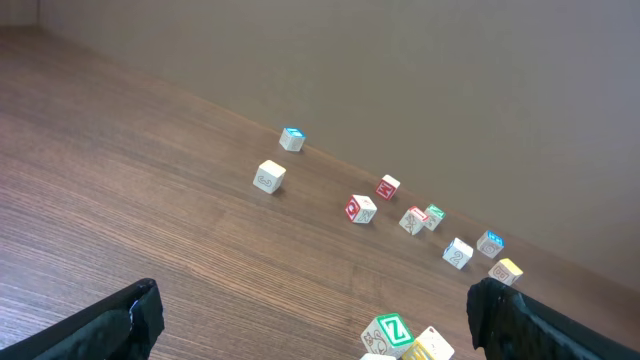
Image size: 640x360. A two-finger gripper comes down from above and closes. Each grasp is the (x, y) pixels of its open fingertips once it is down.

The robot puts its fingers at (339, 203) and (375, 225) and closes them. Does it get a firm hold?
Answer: Yes

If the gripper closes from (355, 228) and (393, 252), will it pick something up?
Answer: No

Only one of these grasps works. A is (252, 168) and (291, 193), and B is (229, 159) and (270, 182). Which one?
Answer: A

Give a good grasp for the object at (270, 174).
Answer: [[252, 173], [284, 192]]

